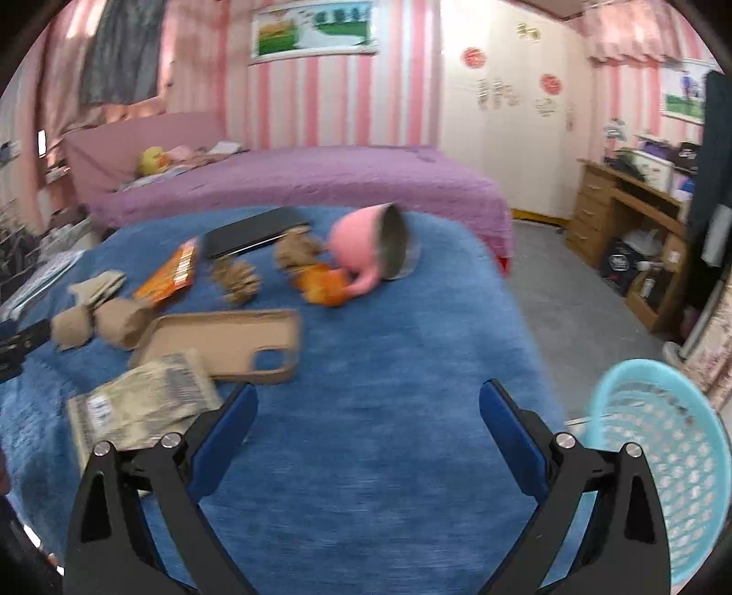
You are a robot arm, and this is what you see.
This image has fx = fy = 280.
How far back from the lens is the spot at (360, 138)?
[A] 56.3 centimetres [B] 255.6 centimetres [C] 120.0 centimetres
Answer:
B
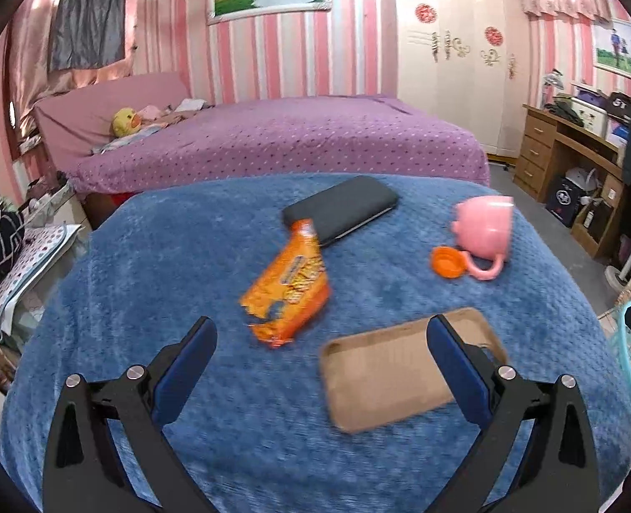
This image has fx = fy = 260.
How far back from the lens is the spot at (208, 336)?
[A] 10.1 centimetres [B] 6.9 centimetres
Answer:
A
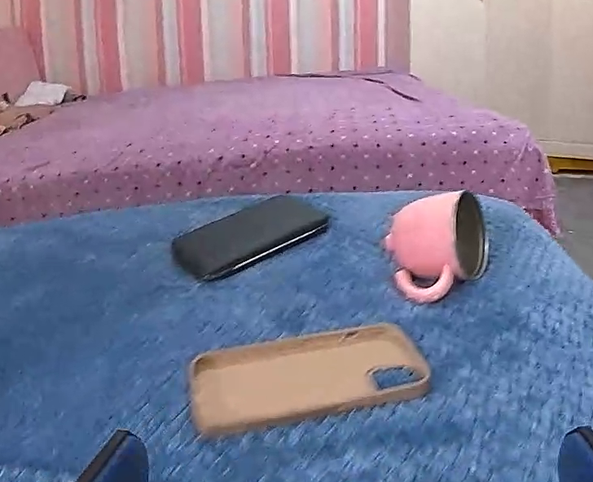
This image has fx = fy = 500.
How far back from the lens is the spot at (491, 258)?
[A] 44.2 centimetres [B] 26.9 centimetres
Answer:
A
